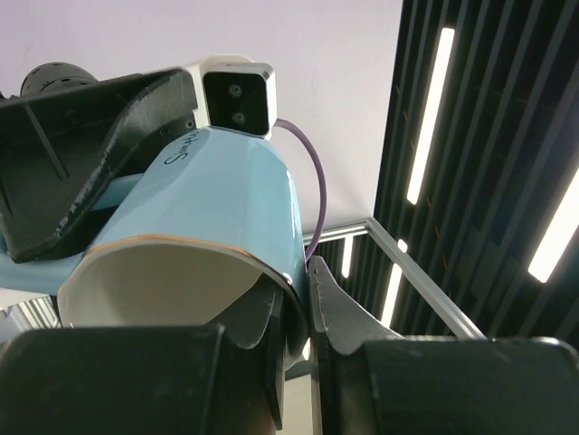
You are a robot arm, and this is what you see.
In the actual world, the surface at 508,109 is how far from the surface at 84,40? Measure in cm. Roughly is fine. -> 192 cm.
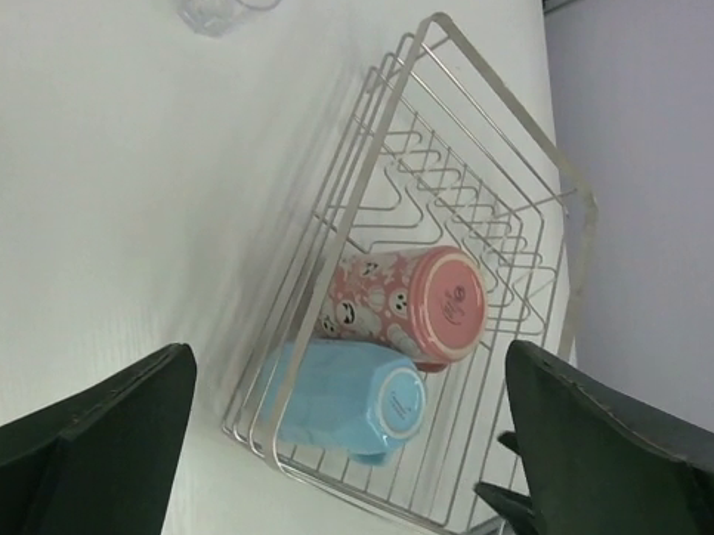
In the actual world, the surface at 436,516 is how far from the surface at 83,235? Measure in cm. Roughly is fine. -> 44 cm.
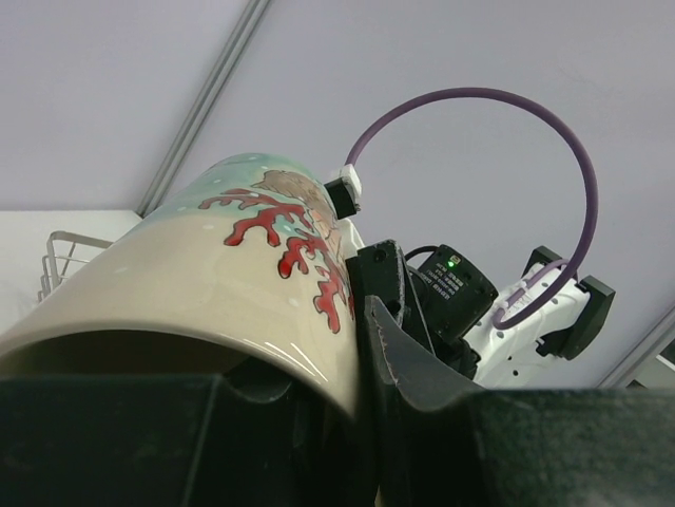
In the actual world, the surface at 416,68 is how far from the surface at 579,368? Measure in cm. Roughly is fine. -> 67 cm.
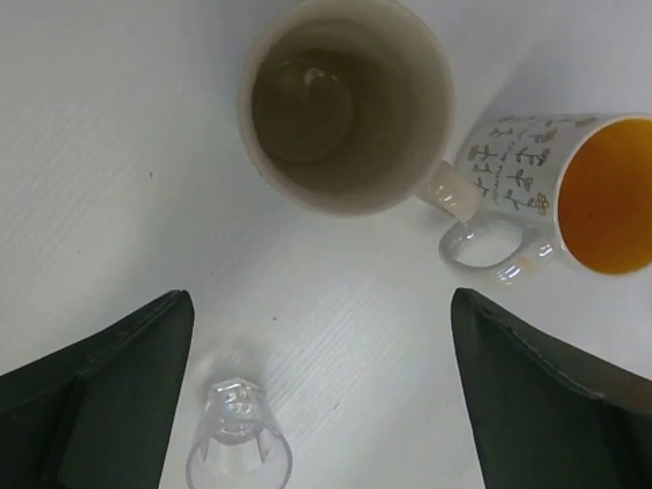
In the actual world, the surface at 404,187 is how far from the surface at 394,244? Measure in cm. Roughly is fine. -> 16 cm.
